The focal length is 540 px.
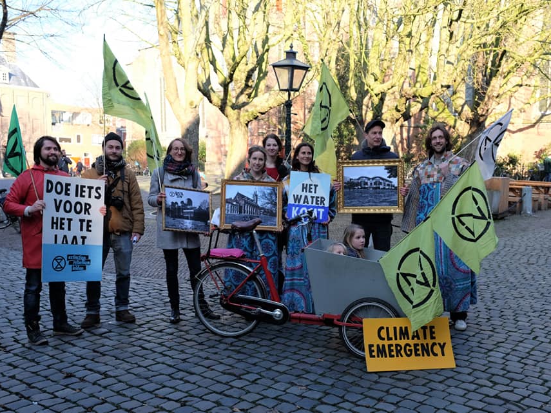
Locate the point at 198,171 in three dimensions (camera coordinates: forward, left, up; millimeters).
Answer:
(5964, 855, 385)

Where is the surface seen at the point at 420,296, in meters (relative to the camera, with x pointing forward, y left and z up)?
(4.38, -1.18, -0.73)

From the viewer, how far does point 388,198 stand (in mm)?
5629

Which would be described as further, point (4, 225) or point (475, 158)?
point (4, 225)

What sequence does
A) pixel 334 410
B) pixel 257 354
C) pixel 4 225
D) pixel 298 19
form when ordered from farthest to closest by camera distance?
pixel 298 19, pixel 4 225, pixel 257 354, pixel 334 410

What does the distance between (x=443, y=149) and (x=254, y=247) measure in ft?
7.14

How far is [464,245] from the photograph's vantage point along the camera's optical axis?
4327 mm

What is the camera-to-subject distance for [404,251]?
14.3ft

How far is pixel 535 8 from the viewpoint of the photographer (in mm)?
14003

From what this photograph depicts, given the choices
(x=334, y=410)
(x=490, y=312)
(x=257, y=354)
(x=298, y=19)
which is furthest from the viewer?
(x=298, y=19)

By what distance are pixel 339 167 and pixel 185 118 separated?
913 centimetres

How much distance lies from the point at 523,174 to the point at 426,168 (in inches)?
888

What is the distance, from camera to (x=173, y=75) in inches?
557

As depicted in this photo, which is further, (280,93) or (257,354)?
(280,93)

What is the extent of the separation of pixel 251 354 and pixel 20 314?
2976 millimetres

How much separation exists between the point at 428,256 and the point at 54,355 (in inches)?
133

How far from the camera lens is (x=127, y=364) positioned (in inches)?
182

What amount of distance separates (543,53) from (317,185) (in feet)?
44.2

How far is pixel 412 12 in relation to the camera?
13.6 meters

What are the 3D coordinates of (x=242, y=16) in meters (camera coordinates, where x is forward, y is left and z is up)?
(16.16, 0.99, 5.70)

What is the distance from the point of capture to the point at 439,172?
5397 millimetres

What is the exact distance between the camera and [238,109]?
17.7 meters
